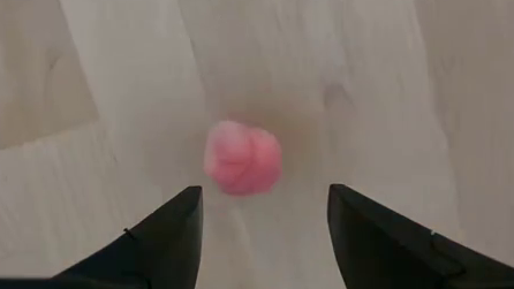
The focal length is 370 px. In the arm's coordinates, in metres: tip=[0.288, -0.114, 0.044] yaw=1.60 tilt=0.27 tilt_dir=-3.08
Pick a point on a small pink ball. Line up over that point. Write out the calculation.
Small pink ball: pixel (243, 146)
Where the gripper would land: (258, 179)
Error right in the picture ≈ -0.006 m
Error up in the picture ≈ 0.013 m
Picture right, in the arm's axes = (cos(yaw), sin(yaw)) = (cos(1.60), sin(1.60)) = (-0.029, 1.000)
Picture up, in the arm's axes = (-sin(yaw), cos(yaw)) = (-1.000, -0.029)
Move = error right * picture right + error up * picture up = -0.006 * (-0.029, 1.000) + 0.013 * (-1.000, -0.029) = (-0.013, -0.006) m
New position = tip + move = (0.288, -0.114) + (-0.013, -0.006) = (0.275, -0.120) m
Distance to move = sqrt((-0.013)^2 + (-0.006)^2) = 0.014 m
Already lined up (within 0.02 m)? 0.014 < 0.02, so yes
